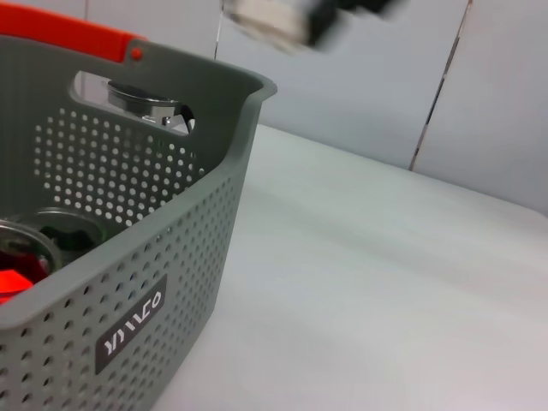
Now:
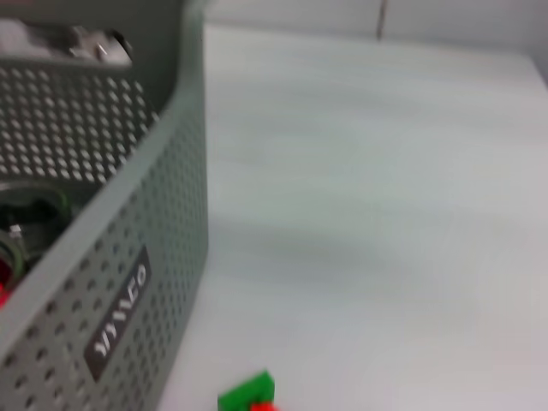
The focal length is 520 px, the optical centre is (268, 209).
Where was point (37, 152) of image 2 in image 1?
[91, 192]
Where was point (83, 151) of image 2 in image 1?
[130, 199]
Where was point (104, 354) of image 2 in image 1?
[109, 352]
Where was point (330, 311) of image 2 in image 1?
[310, 393]
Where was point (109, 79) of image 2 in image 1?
[170, 143]
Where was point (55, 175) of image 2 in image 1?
[99, 214]
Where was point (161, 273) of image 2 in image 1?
[171, 307]
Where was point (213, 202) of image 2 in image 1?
[228, 272]
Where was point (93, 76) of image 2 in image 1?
[158, 138]
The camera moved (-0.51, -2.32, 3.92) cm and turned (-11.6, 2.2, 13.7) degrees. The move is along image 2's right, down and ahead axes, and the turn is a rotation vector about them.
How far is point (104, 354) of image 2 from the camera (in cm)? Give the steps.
In image 1: (109, 352)
Lens distortion: small
With the camera's turn undone = (109, 352) rotated by (11.6, -2.2, -13.7) degrees = (119, 280)
Disparity in y = 280 - 354 = -74 px
Pixels from centre = 280 - 209 = 71 px
Depth = (focal length * move down - pixels from centre * move ahead) / disparity = (520 * (-2.32) - 71 * 3.92) / (-74) = (-1206.4 - 278.32) / (-74) = -1484.72 / (-74) = 20.1 cm
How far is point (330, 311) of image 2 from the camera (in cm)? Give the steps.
In image 1: (310, 393)
Lens distortion: small
With the camera's turn undone = (310, 393) rotated by (11.6, -2.2, -13.7) degrees = (317, 270)
Disparity in y = 270 - 311 = -41 px
Pixels from centre = 270 - 209 = 61 px
Depth = (focal length * move down - pixels from centre * move ahead) / disparity = (520 * (-2.32) - 61 * 3.92) / (-41) = (-1206.4 - 239.12) / (-41) = -1445.52 / (-41) = 35.3 cm
